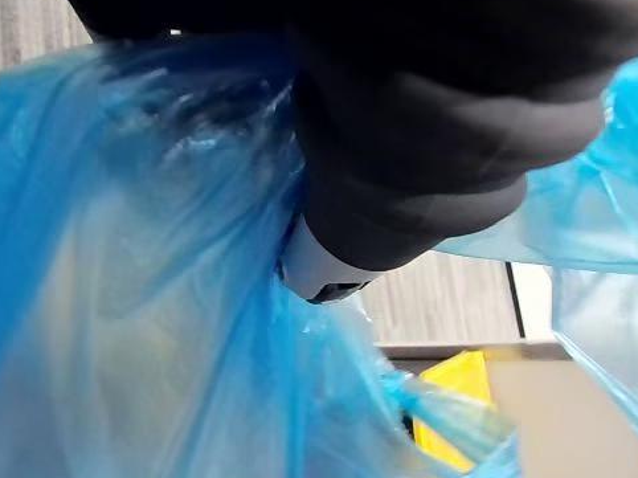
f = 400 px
**Question:** Give the range difference of the spot at pixel x=52, y=3 relative to the spot at pixel x=356, y=138.
A) 396 millimeters B) 557 millimeters C) 281 millimeters
**Answer:** B)

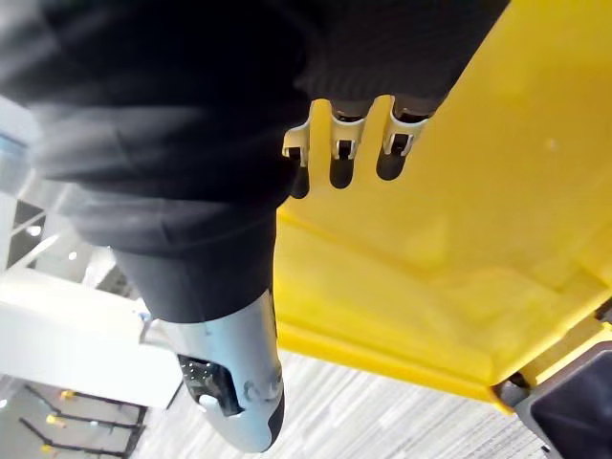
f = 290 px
**Question:** Give the range difference of the spot at pixel x=339, y=115 relative to the spot at pixel x=267, y=299.
A) 5 millimeters B) 49 millimeters C) 22 millimeters D) 10 millimeters
**Answer:** B)

